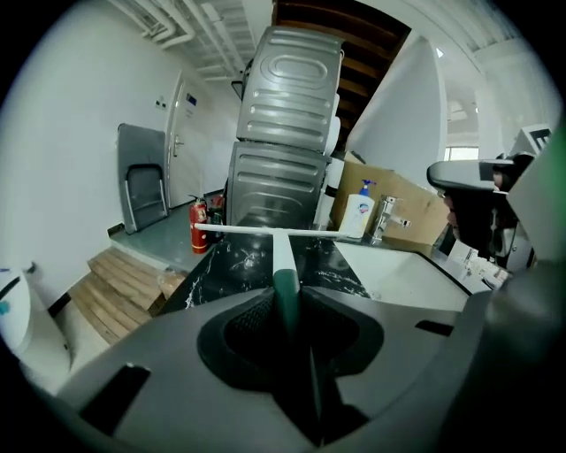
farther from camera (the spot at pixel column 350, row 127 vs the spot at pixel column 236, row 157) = The spot at pixel column 350, row 127.
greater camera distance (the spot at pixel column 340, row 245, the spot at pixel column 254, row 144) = The spot at pixel column 254, row 144.
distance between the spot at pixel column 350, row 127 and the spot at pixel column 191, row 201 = 290 cm.
